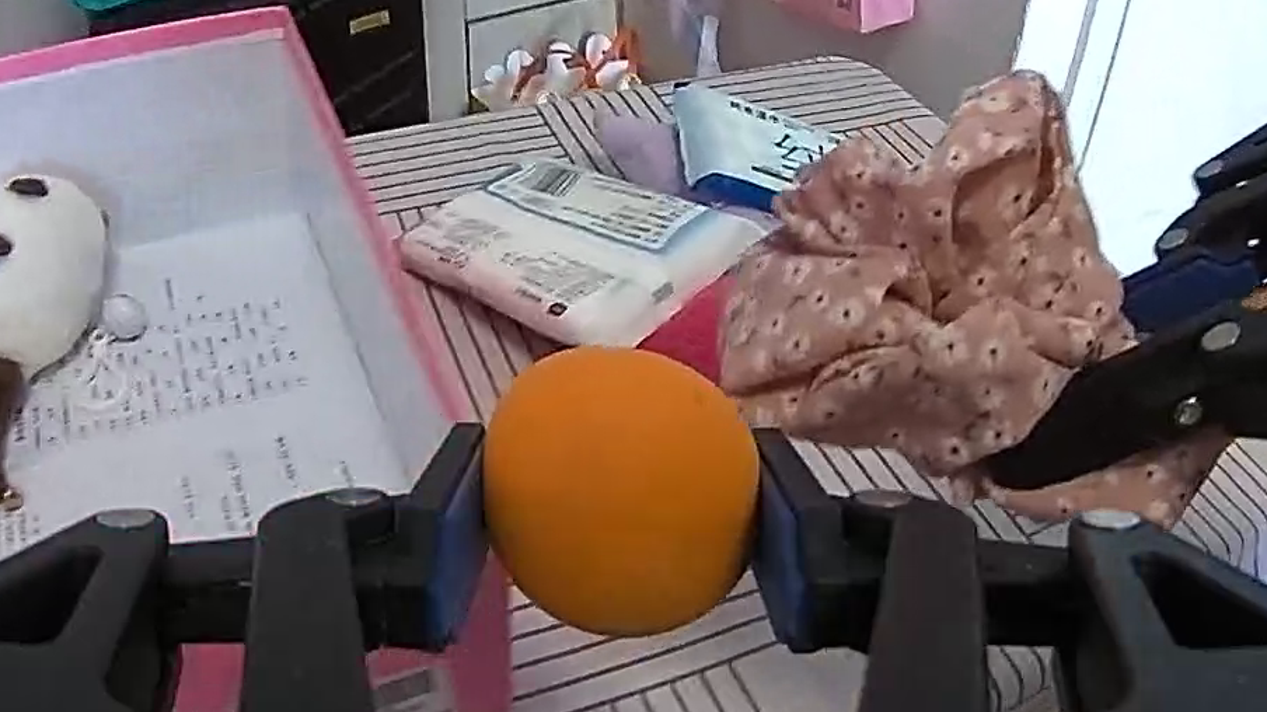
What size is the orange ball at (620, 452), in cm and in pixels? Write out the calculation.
Physical span ≈ 3.7 cm
Edge pixels: (620, 349), (620, 635)
Span in the image = 635 - 349 = 286 px
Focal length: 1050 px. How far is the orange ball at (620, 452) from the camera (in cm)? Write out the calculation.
Depth = focal length × physical span / span in the image = 1050 × 3.7 / 286 = 13.6 cm
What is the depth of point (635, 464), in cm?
12.5
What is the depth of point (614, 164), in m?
0.51
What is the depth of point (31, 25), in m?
1.08
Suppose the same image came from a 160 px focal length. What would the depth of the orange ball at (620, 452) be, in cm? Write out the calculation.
Depth = focal length × physical span / span in the image = 160 × 3.7 / 286 = 2.1 cm
